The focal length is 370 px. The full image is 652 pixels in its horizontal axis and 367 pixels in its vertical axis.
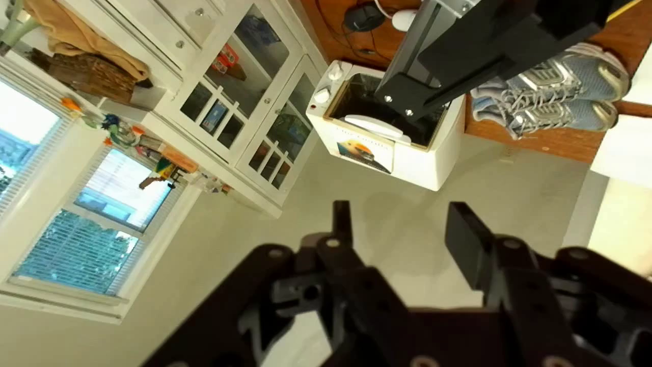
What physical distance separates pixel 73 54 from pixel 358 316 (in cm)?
190.8

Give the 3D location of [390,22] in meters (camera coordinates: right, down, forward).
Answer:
(0.132, -0.349, 0.803)

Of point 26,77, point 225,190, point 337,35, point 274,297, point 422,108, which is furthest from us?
point 225,190

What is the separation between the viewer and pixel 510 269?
0.104 metres

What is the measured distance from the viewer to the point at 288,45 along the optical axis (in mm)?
2310

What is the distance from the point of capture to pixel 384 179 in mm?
2313

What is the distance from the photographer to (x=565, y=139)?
86.9 centimetres

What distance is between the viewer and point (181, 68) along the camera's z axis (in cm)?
176.8

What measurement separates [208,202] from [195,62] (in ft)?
3.690

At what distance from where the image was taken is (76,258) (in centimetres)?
213.9

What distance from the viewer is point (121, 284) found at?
7.764 ft

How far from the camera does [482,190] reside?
199.5 centimetres

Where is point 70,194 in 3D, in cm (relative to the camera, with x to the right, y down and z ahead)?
(-138.6, 5.0, 200.6)

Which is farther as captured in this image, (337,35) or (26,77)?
(26,77)

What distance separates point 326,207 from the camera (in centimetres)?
243.6

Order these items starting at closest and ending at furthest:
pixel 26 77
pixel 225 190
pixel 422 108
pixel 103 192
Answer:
pixel 422 108 → pixel 26 77 → pixel 103 192 → pixel 225 190

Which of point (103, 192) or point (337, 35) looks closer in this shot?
point (337, 35)

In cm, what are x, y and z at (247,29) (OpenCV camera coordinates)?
(-47.1, -89.9, 216.1)

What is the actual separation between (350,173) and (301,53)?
834mm

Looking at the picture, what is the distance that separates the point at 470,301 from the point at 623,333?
6.152 feet

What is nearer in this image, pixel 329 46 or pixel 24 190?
pixel 329 46

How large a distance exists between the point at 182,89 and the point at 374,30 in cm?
126.4

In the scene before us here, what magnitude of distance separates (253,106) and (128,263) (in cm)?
128.4
